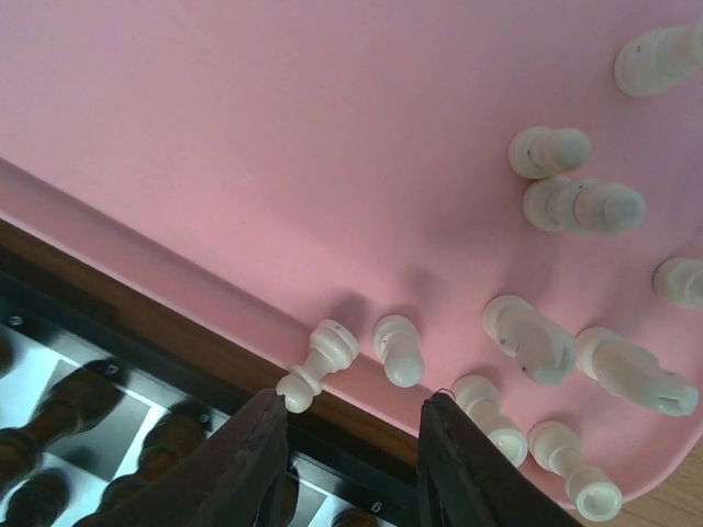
Prompt: Could you work out the distance between point (121, 322) and the pink tray near (276, 144)? I need it in cm. Just the number.
Response: 7.7

Prompt: Determine whether the pink tray near (276, 144) is located at a distance greater than 21 centimetres from the camera. Reply YES or NO.
Response: NO

Prompt: How far does point (24, 237) sit from point (286, 90)? I need it in cm. Just the number.
Response: 9.7

Prompt: From where this photo was taken, how far away is point (633, 340)? I need it in cm. Just the number.
Response: 14.6

Prompt: Next, the distance between point (307, 76) and point (163, 267). I need it in cm. Just the number.
Response: 7.5

Prompt: What's the camera depth reading for point (339, 169)? I need it in cm. Just the number.
Response: 13.5

